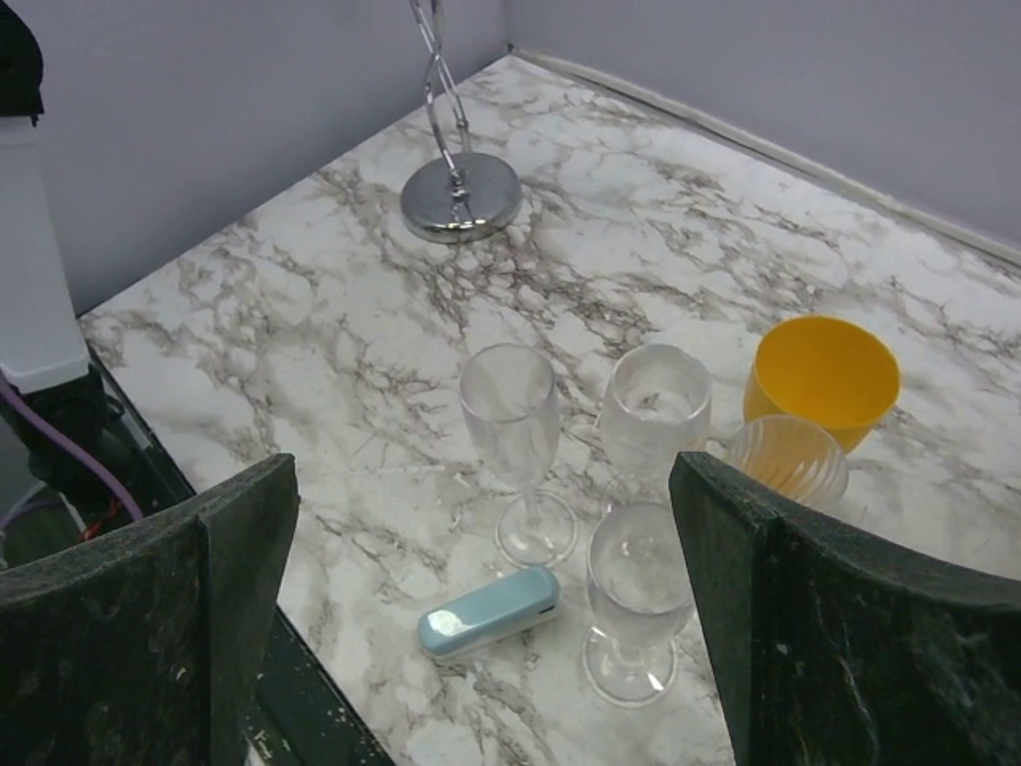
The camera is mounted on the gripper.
Where in 3D space is the yellow cup, relative to the camera? Use the camera axes x right, y down, z forward and give the answer in cm.

(20.2, -1.0, 40.7)

